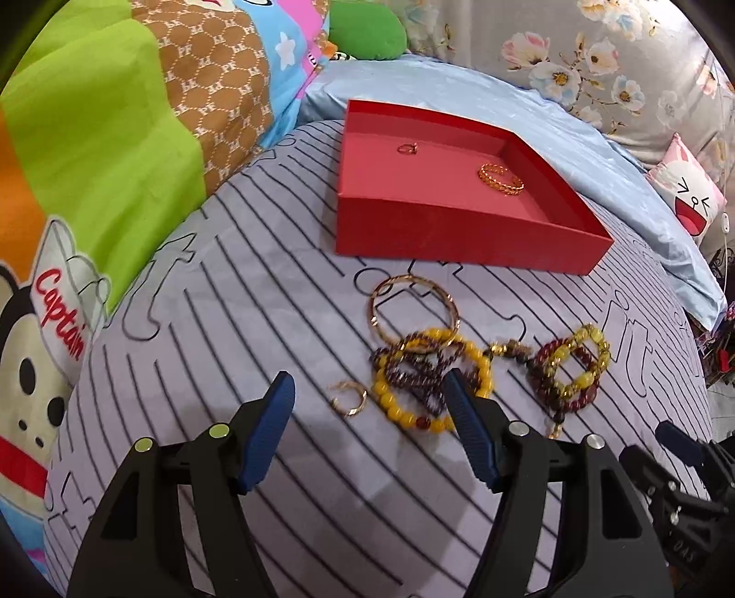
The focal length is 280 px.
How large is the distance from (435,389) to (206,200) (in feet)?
0.826

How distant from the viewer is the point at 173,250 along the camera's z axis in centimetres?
17.8

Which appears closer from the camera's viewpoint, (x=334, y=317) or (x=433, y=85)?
(x=334, y=317)

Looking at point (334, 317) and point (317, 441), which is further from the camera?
point (334, 317)

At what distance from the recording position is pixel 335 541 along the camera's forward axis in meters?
0.094

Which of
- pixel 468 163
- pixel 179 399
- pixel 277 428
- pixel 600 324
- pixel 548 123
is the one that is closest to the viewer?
pixel 277 428

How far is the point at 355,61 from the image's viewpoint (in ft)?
1.982

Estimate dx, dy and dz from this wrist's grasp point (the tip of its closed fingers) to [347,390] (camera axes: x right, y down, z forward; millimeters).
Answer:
(-10, 12, 9)

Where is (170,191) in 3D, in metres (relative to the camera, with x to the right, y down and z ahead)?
(-0.160, -0.088, 0.178)

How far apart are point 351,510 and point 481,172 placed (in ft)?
1.135

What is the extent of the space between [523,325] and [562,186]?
19.1cm

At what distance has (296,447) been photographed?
0.392 feet

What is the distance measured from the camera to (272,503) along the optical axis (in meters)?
0.101

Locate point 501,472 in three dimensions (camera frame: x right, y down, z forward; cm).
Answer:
(3.7, 4.8, 6.1)

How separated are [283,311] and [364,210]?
76 millimetres

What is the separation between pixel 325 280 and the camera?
0.179 meters

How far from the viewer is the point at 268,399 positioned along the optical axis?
0.091 metres

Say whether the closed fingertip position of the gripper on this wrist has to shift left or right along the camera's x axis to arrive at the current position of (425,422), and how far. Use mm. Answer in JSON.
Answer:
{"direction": "right", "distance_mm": 29}

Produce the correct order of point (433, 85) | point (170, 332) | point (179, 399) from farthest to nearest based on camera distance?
point (433, 85) → point (170, 332) → point (179, 399)

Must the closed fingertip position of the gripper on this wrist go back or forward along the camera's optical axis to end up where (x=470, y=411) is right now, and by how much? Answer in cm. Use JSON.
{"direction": "back", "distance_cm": 4.3}

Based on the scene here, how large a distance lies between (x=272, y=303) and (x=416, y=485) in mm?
129

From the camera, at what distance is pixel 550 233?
173 mm

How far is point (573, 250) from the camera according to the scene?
186 millimetres

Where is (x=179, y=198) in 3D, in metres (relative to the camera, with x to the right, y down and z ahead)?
(-0.157, -0.084, 0.190)

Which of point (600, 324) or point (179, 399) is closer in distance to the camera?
point (179, 399)

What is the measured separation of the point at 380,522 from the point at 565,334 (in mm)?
179

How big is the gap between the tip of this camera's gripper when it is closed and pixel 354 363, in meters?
0.020
